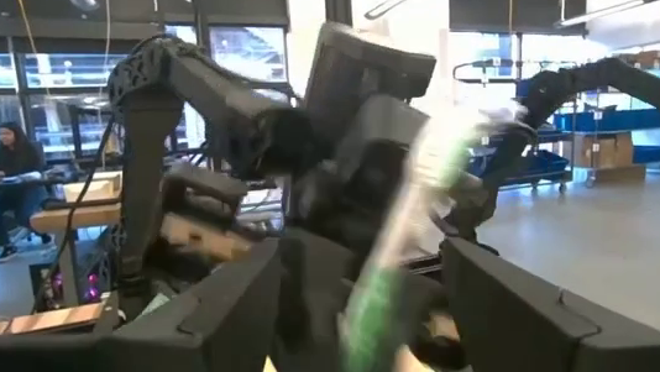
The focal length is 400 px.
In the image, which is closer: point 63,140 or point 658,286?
point 658,286

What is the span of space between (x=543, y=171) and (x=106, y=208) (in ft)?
16.83

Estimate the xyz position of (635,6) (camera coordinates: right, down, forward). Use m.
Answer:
(3.773, -2.211, 4.847)

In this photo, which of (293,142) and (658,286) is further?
(658,286)

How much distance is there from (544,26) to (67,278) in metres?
5.65

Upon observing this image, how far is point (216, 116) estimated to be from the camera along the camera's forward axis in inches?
13.04

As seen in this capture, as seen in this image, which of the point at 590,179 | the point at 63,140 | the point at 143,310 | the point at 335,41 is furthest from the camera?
the point at 590,179

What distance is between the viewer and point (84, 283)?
1.85 meters

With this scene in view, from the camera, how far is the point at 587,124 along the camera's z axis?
17.147ft

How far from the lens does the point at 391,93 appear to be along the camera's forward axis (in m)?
0.23

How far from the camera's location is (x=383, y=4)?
13.984 feet

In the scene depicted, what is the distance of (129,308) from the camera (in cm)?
60.8

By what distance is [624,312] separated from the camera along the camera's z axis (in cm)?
229.9

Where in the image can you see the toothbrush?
(394,256)

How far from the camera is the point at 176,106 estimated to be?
49.0 centimetres

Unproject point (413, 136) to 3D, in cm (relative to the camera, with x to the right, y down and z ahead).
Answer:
(3.8, -2.3, 18.4)

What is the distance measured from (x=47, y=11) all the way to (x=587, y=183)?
652.3cm

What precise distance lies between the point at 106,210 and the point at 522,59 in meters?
5.01
